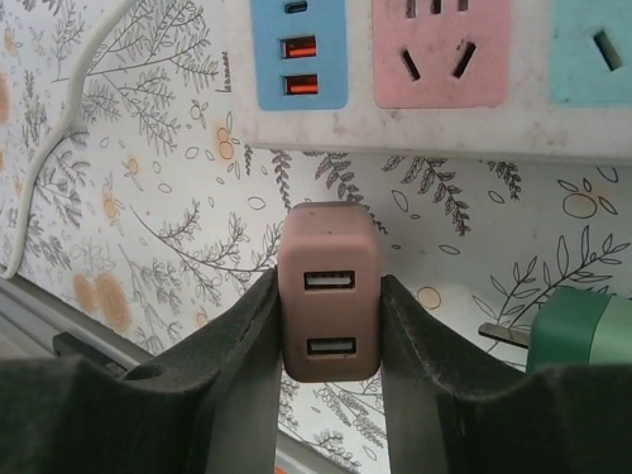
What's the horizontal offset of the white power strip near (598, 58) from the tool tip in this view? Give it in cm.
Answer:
Right: 5.0 centimetres.
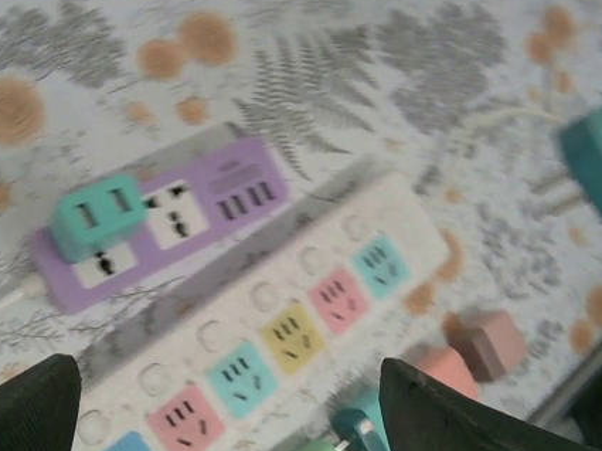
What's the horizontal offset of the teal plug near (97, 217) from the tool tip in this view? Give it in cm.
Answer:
Left: 6.2 centimetres.
